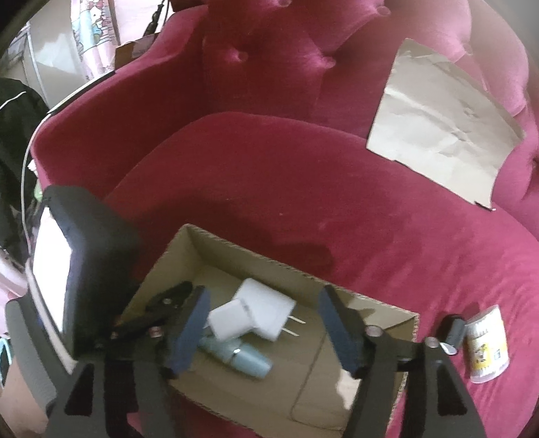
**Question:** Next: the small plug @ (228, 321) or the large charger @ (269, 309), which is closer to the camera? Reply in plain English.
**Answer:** Comparing the small plug @ (228, 321) with the large charger @ (269, 309), the nearer to the camera is the small plug.

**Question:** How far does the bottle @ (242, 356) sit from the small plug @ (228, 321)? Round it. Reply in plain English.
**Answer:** distance from the small plug @ (228, 321) to the bottle @ (242, 356) is roughly 4 centimetres

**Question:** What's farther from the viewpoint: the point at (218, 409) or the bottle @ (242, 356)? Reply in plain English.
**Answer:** Seen from the camera, of the point at (218, 409) and the bottle @ (242, 356) the further one is the bottle @ (242, 356).

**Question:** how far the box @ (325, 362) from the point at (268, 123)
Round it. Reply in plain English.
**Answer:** Between the box @ (325, 362) and the point at (268, 123), the distance is 41 centimetres.

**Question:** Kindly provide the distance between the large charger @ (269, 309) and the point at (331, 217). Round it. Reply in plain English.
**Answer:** Going straight from the large charger @ (269, 309) to the point at (331, 217) covers 14 centimetres.

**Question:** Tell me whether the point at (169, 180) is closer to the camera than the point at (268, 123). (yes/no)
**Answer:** Yes

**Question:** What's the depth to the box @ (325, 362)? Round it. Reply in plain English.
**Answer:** Judging by eye, the box @ (325, 362) is 16 centimetres from the camera.

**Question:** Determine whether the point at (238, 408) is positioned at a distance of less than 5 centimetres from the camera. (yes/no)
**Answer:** No

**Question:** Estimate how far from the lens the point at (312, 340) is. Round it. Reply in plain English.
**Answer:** From the lens, the point at (312, 340) is about 18 centimetres away.

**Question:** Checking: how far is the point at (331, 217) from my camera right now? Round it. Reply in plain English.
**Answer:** Relative to the camera, the point at (331, 217) sits at a depth of 26 centimetres.

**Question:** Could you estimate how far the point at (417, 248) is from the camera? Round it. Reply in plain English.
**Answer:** The distance between the lens and the point at (417, 248) is 23 centimetres.

